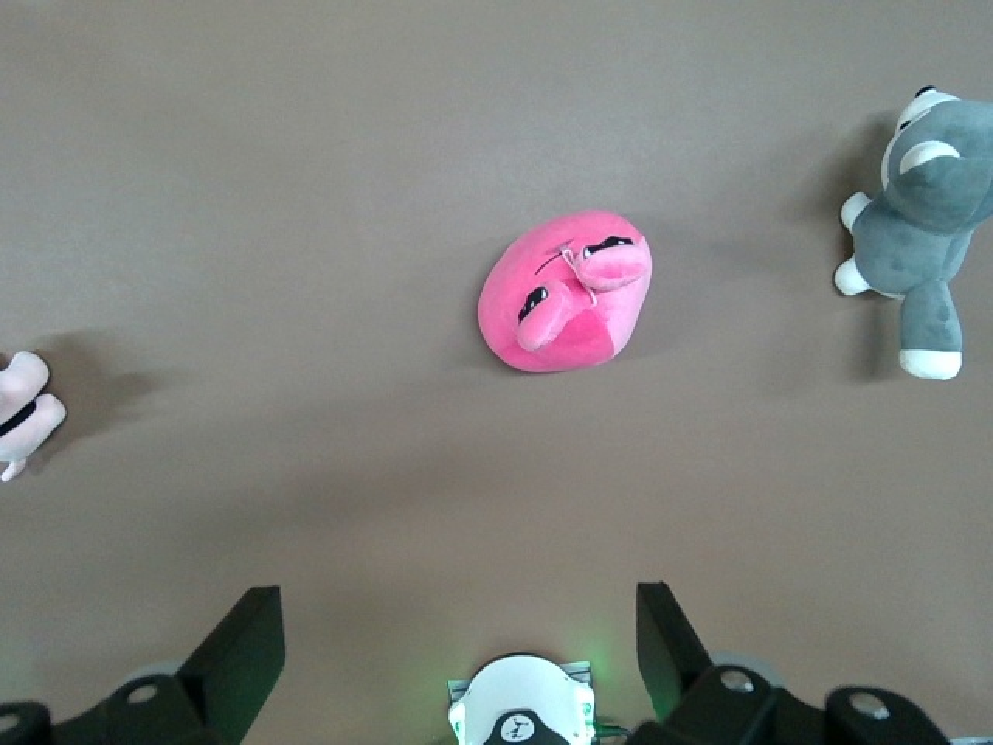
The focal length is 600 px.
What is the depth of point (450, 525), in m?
0.74
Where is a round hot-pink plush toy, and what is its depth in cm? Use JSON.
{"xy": [563, 294], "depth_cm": 50.8}
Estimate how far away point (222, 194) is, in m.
0.66
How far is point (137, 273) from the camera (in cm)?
67.6
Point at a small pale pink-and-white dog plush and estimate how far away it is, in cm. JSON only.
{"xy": [28, 415], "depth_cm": 67.0}
